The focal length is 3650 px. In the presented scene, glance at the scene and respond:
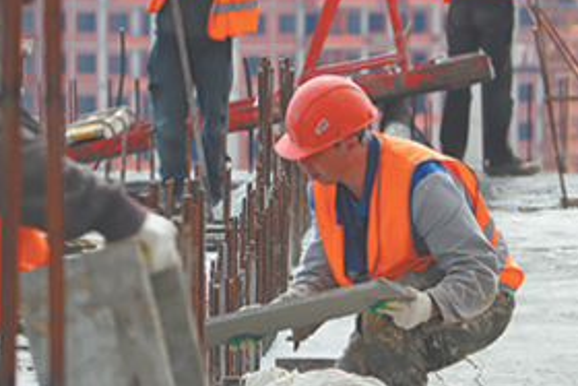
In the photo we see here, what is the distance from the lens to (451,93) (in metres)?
21.7

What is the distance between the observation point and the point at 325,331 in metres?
14.0

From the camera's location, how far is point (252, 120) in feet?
71.7

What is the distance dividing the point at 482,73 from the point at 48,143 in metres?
17.5

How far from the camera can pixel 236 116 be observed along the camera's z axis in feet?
72.9

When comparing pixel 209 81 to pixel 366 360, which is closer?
pixel 366 360

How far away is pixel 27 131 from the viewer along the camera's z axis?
4776mm

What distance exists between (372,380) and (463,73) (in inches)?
487

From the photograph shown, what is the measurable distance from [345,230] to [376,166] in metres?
0.28

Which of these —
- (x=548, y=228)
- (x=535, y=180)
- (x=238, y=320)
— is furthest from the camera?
(x=535, y=180)

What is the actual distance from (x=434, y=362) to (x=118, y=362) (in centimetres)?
582

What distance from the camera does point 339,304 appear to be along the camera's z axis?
826cm

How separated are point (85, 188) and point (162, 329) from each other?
0.20 metres

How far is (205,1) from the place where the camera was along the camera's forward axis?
16.5 meters

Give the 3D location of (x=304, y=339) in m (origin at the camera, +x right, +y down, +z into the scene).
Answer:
(0.05, 0.52, 12.85)

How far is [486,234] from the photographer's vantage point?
1026 cm

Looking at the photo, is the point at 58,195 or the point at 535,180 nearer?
the point at 58,195

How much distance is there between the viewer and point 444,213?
972 cm

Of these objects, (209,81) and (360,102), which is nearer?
(360,102)

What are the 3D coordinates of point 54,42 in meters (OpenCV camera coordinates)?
(-0.25, -0.16, 3.85)

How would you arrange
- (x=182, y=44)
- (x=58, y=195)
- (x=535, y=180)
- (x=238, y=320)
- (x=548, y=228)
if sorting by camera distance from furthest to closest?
(x=535, y=180)
(x=548, y=228)
(x=182, y=44)
(x=238, y=320)
(x=58, y=195)

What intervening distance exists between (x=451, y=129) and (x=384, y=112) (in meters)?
1.33

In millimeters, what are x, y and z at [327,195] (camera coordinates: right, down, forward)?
(104, 6, 9986)
